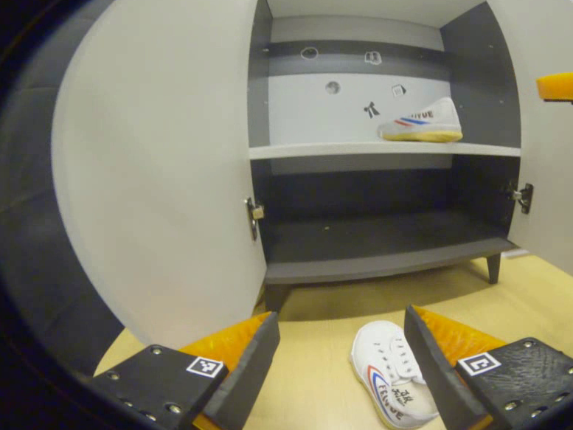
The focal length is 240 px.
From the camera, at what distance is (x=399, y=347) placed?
0.711ft

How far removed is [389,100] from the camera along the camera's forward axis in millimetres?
471

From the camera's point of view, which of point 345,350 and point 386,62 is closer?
point 345,350

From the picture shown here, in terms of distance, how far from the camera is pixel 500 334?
0.196m

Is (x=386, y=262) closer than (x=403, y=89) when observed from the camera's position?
Yes

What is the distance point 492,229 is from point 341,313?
337 mm

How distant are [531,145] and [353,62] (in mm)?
458

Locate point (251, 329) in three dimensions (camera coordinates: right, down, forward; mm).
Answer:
(-24, 76, 124)

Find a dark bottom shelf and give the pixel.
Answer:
(377, 243)

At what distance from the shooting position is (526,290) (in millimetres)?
248

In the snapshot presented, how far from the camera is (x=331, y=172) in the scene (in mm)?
532

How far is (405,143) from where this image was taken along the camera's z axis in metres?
0.262

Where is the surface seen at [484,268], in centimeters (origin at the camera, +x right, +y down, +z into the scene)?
(41.3, 14.3, 36.4)

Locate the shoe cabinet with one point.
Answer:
(385,150)

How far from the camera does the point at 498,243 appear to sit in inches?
10.78

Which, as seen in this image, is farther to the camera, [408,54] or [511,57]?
[408,54]

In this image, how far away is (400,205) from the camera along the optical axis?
1.761 ft

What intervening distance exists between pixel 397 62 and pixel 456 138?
367 mm

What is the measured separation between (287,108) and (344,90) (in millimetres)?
148
